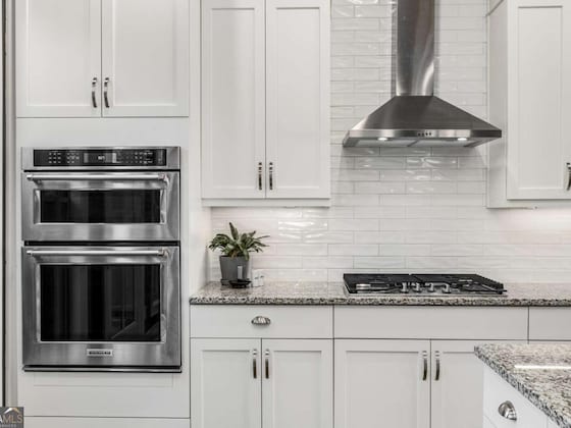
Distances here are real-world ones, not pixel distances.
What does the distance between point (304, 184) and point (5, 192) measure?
59.2 inches

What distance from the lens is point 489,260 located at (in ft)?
9.85

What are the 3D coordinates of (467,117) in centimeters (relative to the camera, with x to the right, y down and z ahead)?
(94, -50, 255)

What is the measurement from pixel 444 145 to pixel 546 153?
53 centimetres

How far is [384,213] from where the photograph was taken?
302cm

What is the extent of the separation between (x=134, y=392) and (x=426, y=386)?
4.65 feet

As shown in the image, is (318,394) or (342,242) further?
(342,242)

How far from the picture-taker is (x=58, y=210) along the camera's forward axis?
2.40m

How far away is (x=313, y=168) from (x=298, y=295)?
701 millimetres

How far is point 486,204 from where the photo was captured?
117 inches

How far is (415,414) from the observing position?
2.41 m

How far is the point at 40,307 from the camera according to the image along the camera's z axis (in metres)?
2.40

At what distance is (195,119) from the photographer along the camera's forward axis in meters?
2.57

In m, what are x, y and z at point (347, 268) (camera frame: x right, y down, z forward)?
(0.38, 0.33, 3.04)

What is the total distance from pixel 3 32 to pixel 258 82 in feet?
4.17

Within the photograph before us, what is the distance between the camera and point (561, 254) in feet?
9.80

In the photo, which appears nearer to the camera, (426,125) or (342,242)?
(426,125)

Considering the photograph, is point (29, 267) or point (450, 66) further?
point (450, 66)

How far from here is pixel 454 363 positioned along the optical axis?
2393 mm

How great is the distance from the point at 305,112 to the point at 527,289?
5.07 feet

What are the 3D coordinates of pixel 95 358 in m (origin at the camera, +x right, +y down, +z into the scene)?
(-0.92, 0.70, 2.39)
